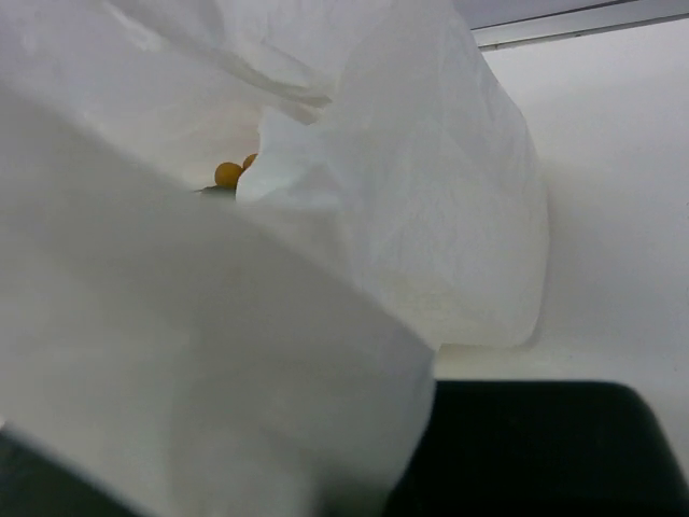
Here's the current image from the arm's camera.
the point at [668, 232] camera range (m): 0.291
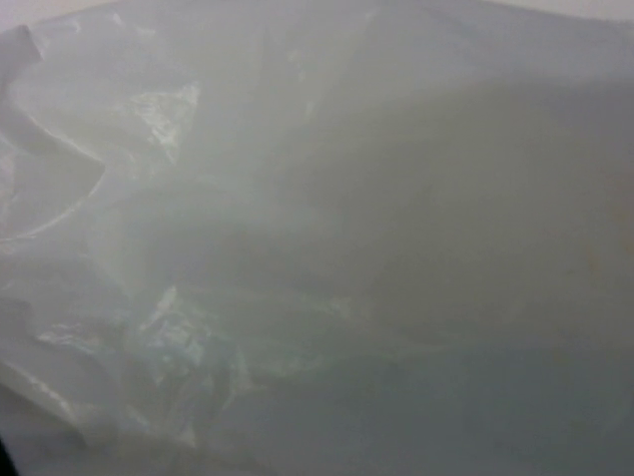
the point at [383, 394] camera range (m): 0.165
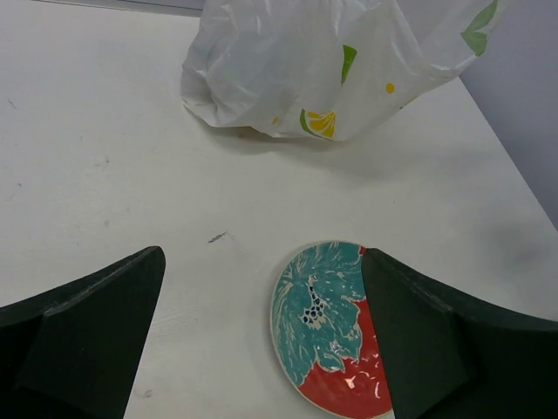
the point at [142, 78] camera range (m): 0.504
